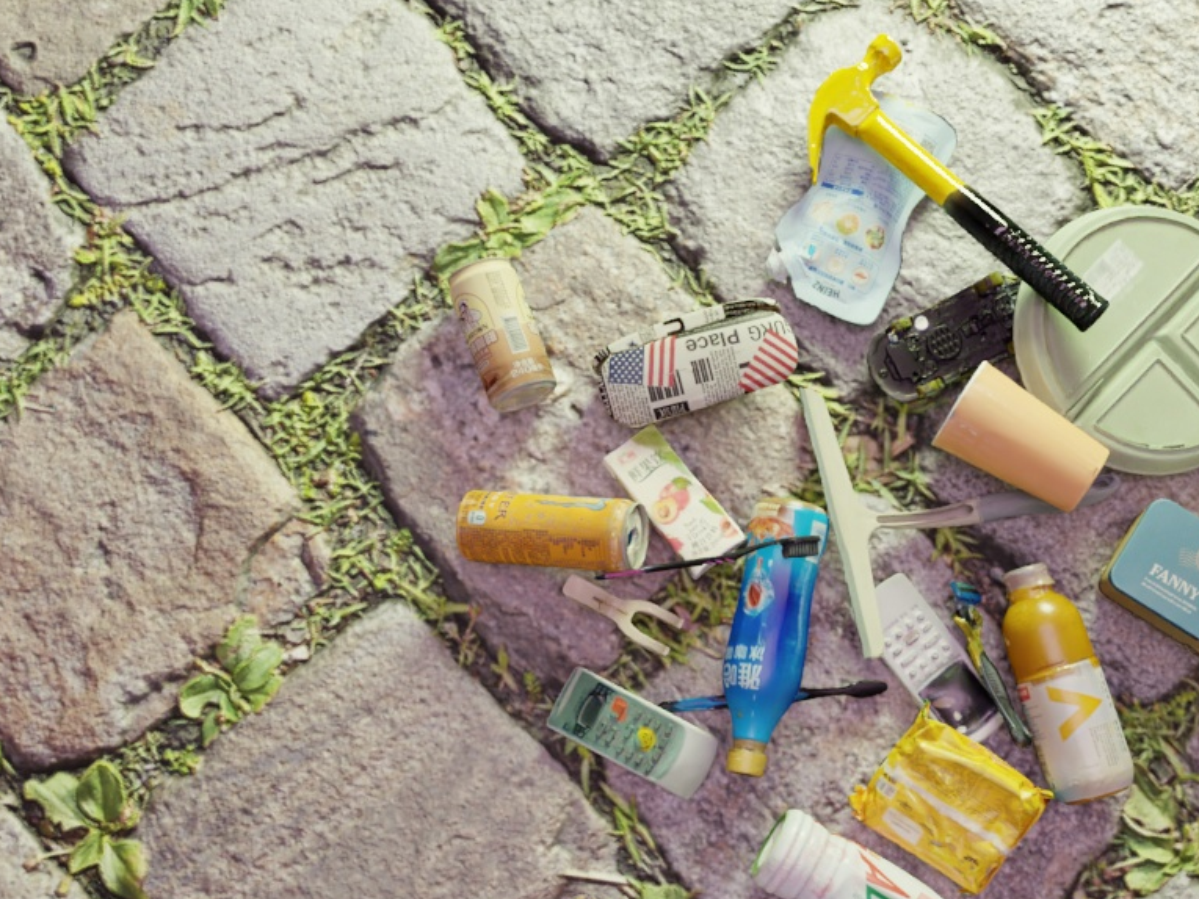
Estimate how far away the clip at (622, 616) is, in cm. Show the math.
Edges: (563, 593), (670, 649)
True span parallel to the image plane ≈ 9.7 cm
Apparent span = √((670 - 563)² + (649 - 593)²) = 121 px
Focal length ≈ 1440 px
Depth = focal length · true span / apparent span = 1440 · 9.7 / 121 = 115.4 cm
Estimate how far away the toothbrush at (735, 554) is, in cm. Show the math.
Edges: (596, 575), (822, 548)
True span parallel to the image plane ≈ 17.8 cm
Apparent span = √((822 - 596)² + (575 - 548)²) = 228 px
Depth = focal length · true span / apparent span = 1440 · 17.8 / 228 = 112.4 cm
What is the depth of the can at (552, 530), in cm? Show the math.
Edges: (455, 524), (649, 536)
True span parallel to the image plane ≈ 15.5 cm
Apparent span = √((649 - 455)² + (536 - 524)²) = 194 px
Depth = focal length · true span / apparent span = 1440 · 15.5 / 194 = 115.1 cm
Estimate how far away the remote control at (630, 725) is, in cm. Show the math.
Edges: (559, 694), (709, 771)
True span parallel to the image plane ≈ 13.6 cm
Apparent span = √((709 - 559)² + (771 - 694)²) = 169 px
Depth = focal length · true span / apparent span = 1440 · 13.6 / 169 = 115.9 cm
